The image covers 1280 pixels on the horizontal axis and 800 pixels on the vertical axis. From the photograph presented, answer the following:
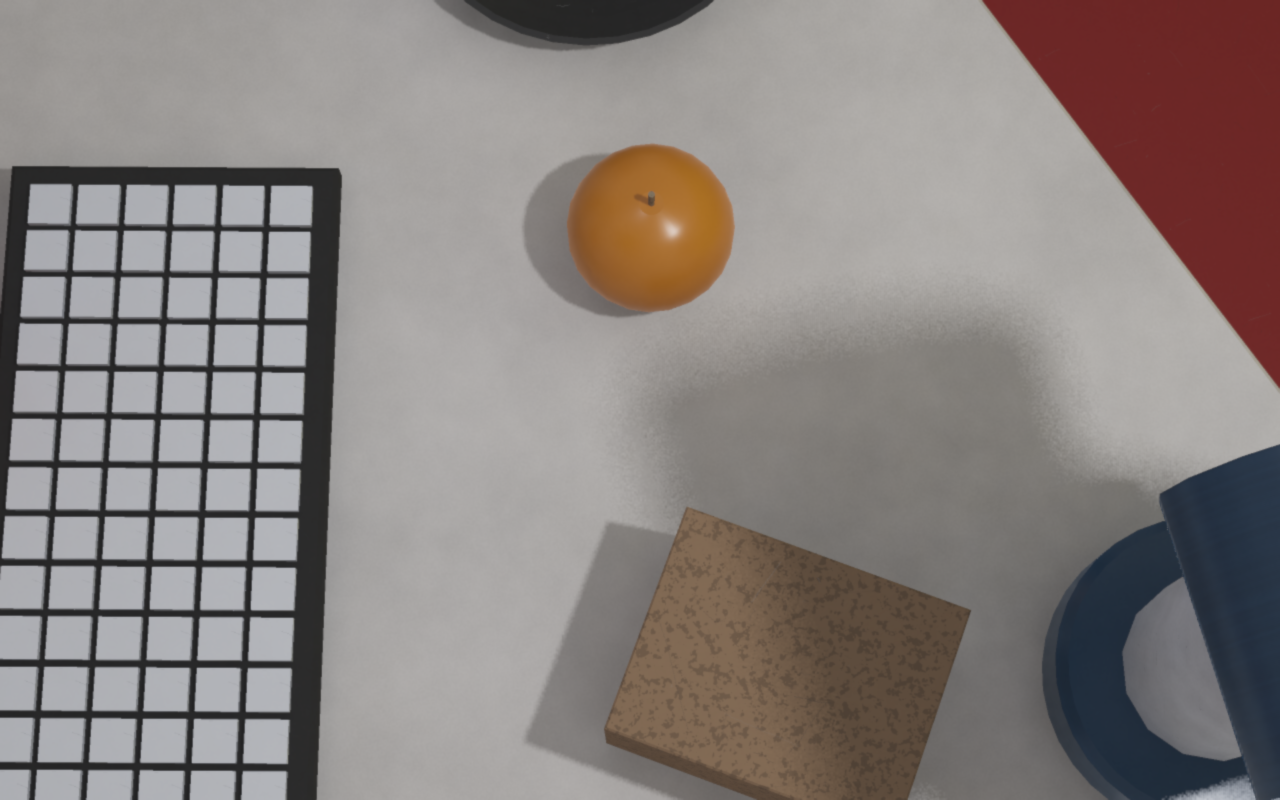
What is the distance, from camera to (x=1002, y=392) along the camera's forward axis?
848 mm

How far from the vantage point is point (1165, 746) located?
2.562ft

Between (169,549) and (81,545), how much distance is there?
3.3 cm

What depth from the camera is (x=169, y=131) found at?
873 mm

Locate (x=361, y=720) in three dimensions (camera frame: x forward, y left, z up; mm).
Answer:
(817, 106, -122)

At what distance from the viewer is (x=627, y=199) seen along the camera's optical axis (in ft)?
2.641

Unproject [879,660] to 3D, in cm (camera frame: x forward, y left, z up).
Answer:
(75.9, -8.4, -9.2)

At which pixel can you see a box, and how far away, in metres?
(784, 670), 0.758 metres

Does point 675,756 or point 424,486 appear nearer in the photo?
point 675,756

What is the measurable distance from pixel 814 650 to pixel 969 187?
0.217 meters

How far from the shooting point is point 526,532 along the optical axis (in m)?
0.835

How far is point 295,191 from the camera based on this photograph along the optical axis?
33.44 inches

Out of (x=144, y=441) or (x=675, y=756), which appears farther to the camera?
(x=144, y=441)

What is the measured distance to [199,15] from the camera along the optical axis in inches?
34.85

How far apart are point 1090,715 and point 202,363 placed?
1.182 feet

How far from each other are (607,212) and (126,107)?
21.4cm

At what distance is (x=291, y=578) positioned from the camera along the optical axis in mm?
813

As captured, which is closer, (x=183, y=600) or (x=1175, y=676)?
(x=1175, y=676)
